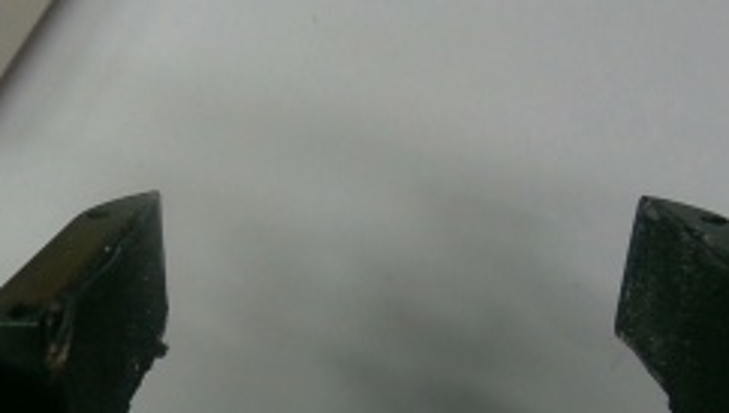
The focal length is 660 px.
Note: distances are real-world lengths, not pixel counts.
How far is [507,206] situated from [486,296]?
25mm

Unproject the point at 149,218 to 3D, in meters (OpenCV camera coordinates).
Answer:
(-0.031, 0.002, 0.091)

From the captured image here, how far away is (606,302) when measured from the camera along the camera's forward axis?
16.5 centimetres

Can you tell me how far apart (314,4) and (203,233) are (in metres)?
0.079

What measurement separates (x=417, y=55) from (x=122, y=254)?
13.0 cm

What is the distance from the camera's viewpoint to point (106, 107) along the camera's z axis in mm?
183

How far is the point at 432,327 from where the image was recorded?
16.1 centimetres

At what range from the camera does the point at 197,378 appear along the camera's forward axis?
6.10 inches

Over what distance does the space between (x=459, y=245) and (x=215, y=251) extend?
0.206 feet

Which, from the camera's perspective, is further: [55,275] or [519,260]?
[519,260]

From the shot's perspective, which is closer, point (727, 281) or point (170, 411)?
point (727, 281)

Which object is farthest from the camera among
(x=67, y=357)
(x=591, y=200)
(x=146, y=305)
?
(x=591, y=200)

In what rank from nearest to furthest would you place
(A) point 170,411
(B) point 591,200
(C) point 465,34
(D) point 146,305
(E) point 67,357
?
(E) point 67,357 < (D) point 146,305 < (A) point 170,411 < (B) point 591,200 < (C) point 465,34

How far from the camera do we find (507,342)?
160mm

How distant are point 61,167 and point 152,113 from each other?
2.9cm

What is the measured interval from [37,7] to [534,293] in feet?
0.511

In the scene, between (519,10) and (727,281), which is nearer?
(727,281)

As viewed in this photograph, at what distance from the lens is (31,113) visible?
0.182 metres

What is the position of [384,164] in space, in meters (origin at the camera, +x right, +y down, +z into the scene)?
(0.005, -0.011, 0.178)

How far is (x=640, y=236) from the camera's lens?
9.5 cm

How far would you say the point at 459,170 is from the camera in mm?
178

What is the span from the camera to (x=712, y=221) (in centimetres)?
8.9

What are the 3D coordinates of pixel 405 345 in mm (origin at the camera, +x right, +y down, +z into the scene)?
(10, 33, 159)
